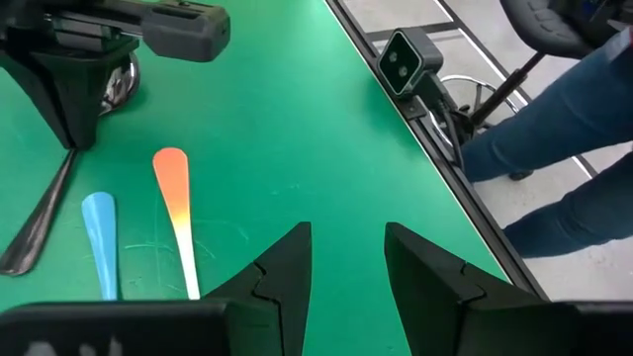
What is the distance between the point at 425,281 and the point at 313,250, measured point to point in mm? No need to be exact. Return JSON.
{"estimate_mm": 148}
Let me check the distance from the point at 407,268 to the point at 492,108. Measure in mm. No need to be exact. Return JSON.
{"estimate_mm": 1438}
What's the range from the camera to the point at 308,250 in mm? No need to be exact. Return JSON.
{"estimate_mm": 87}
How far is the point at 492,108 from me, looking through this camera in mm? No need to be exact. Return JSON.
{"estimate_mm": 1308}
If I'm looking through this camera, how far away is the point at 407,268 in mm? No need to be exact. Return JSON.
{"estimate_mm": 85}
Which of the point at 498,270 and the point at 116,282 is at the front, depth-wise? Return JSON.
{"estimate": "point at 116,282"}
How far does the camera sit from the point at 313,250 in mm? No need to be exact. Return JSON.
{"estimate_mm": 217}
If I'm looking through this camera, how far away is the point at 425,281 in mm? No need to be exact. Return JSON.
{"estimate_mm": 75}
